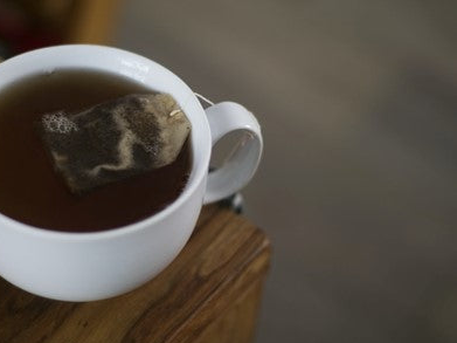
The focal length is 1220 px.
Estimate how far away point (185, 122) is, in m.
0.503
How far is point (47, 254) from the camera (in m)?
0.458
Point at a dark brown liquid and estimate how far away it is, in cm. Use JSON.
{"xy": [32, 167], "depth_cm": 49.3}
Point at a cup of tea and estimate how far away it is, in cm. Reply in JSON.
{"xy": [102, 215], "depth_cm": 48.0}
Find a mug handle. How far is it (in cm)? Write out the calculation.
Location: (240, 153)
Edge pixels: (228, 196), (237, 104)
Size in pixels = √((237 − 228)² + (196 − 104)²) = 92 px
Physical size ≈ 3.9 cm
Distance from the camera = focal length × physical size / size in pixels = 1220 × 3.9 / 92 = 51.7 cm
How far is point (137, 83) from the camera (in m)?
0.518
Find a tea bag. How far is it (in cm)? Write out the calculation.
Location: (115, 139)
Edge pixels: (49, 153), (189, 123)
Size in pixels = √((189 − 49)² + (153 − 123)²) = 143 px
Physical size ≈ 5.9 cm
Distance from the camera = focal length × physical size / size in pixels = 1220 × 5.9 / 143 = 50.3 cm
